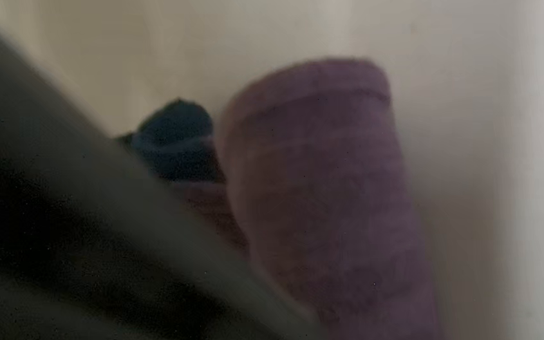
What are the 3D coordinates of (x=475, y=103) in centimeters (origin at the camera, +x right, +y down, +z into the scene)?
(3.9, -1.2, 7.7)

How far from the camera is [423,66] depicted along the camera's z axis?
0.276 feet

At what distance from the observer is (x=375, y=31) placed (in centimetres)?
9.1

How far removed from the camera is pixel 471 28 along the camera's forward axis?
76mm

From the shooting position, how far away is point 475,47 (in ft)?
0.25

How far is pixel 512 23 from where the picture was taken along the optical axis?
7.1 centimetres

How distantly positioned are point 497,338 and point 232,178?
0.06m

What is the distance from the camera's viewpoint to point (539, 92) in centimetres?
6.8

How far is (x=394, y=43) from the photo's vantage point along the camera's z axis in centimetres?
8.8

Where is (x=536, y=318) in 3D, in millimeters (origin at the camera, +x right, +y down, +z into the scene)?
(51, 27, 72)

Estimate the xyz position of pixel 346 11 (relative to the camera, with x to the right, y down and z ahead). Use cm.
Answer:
(1.7, -3.2, 9.6)

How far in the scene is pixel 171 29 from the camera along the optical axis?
0.459 feet

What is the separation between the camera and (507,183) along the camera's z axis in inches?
2.91
